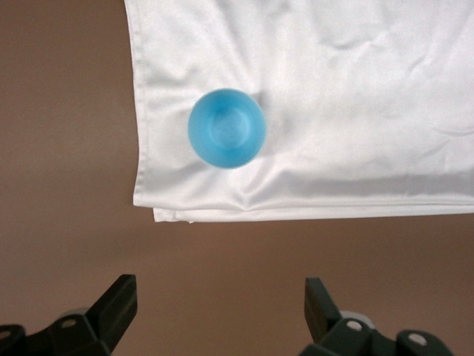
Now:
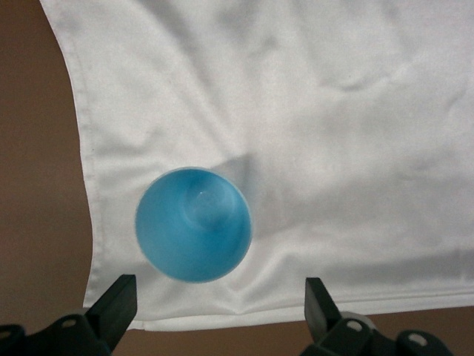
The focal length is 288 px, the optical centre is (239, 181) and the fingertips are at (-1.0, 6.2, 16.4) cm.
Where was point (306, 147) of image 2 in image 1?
[305, 90]
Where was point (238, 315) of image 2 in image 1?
[245, 212]
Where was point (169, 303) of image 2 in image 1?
[195, 198]
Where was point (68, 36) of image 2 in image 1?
out of view
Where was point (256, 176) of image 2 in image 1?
[266, 109]
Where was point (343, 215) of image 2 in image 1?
[327, 144]
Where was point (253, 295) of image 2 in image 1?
[257, 198]
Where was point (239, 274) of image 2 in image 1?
[248, 182]
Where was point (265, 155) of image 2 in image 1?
[274, 93]
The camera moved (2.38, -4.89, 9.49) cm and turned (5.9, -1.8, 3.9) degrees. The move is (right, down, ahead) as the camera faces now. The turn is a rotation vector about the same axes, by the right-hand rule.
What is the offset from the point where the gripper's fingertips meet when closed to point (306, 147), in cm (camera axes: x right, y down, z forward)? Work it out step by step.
In image 1: (305, 90)
Lens distortion: small
Corrected for the turn = (305, 90) rotated by (-5.9, 1.8, -3.9) degrees = (307, 117)
Disparity in y = 117 − 147 = -30 px
Pixels from centre = 117 − 181 = -64 px
Depth = (focal length × move down − pixels from centre × move ahead) ÷ disparity = (288 × (-4.89) − (-64) × 9.49) ÷ (-30) = (-1408.32 − (-607.36)) ÷ (-30) = -800.96 ÷ (-30) = 26.7 cm
Right of the camera = (x − centre x) × depth ÷ focal length = (306 − 239) × 26.7 ÷ 288 = 6.2 cm
Down from the camera = (y − centre y) × depth ÷ focal length = (147 − 181) × 26.7 ÷ 288 = -3.2 cm
From the fingertips = (right, down, depth) − fingertips = (6.2, -3.2, 26.7) − (-1.0, 6.2, 16.4) = (7.2, -9.4, 10.3) cm
Is that point where the fingertips would close? no
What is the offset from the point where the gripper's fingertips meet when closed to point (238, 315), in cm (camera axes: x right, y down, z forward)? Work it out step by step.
In image 1: (245, 212)
Lens distortion: small
Corrected for the turn = (245, 212) rotated by (-5.9, 1.8, -3.9) degrees = (257, 242)
Disparity in y = 242 − 315 = -73 px
Pixels from centre = 242 − 181 = 61 px
Depth = (focal length × move down − pixels from centre × move ahead) ÷ disparity = (288 × (-4.89) − 61 × 9.49) ÷ (-73) = (-1408.32 − 578.89) ÷ (-73) = -1987.21 ÷ (-73) = 27.2 cm
Right of the camera = (x − centre x) × depth ÷ focal length = (238 − 239) × 27.2 ÷ 288 = -0.1 cm
Down from the camera = (y − centre y) × depth ÷ focal length = (315 − 181) × 27.2 ÷ 288 = 12.7 cm
From the fingertips = (right, down, depth) − fingertips = (-0.1, 12.7, 27.2) − (-1.0, 6.2, 16.4) = (0.9, 6.5, 10.8) cm
Is that point where the fingertips would close? no
